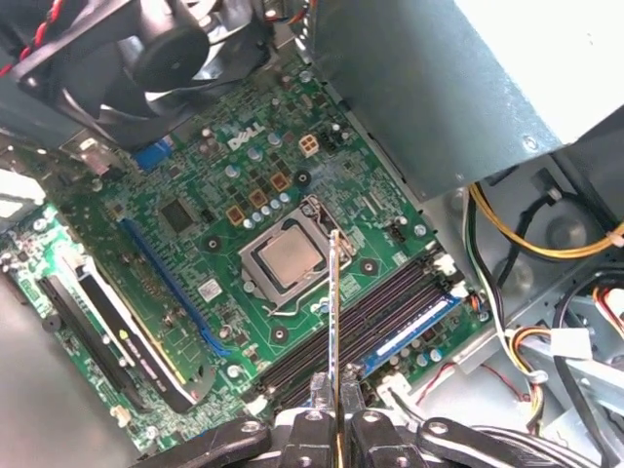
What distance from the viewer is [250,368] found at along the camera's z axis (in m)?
0.258

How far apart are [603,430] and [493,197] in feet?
0.516

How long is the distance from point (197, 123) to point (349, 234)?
12.8cm

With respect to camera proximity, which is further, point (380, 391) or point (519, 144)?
point (380, 391)

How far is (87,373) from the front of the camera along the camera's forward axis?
0.829 feet

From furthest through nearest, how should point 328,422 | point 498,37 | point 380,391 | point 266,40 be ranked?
point 380,391 → point 266,40 → point 498,37 → point 328,422

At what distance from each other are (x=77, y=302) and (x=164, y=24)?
19.0cm

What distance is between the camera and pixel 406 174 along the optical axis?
0.265 m

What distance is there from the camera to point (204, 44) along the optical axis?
0.167 m

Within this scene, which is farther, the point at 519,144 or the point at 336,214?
the point at 336,214

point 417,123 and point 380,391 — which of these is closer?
point 417,123

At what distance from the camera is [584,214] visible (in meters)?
0.279

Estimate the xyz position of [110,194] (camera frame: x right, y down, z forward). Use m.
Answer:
(-0.135, -0.030, 0.259)

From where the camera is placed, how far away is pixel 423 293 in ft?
0.836

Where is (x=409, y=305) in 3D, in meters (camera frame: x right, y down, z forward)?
(0.065, 0.044, 0.254)

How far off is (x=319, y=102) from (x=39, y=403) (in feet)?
0.821

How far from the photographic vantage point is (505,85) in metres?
0.131

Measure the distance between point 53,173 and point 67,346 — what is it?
0.389 feet

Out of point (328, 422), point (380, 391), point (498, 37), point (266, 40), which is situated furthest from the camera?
point (380, 391)

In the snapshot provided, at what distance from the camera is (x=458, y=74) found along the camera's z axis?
14.9cm

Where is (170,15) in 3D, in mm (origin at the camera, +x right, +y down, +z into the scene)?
(-55, -88, 149)

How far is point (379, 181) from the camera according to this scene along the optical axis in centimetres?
26.6

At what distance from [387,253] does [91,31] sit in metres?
0.202
